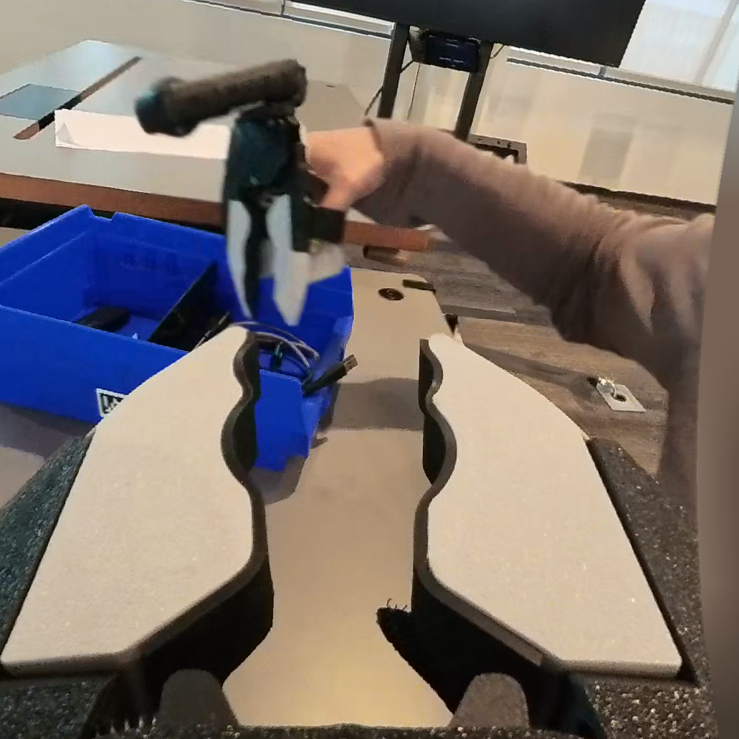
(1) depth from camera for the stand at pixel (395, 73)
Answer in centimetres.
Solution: Estimated at 268.9 centimetres.
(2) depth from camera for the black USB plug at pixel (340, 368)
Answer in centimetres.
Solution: Estimated at 48.0 centimetres.
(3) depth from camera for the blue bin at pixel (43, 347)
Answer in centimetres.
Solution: Estimated at 41.5 centimetres.
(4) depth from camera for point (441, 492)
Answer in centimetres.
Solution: Estimated at 8.3 centimetres.
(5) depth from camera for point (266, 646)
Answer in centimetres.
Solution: Estimated at 34.2 centimetres.
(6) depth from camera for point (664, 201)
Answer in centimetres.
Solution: Estimated at 461.5 centimetres.
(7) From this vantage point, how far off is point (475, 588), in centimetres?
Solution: I'd say 6.9 centimetres.
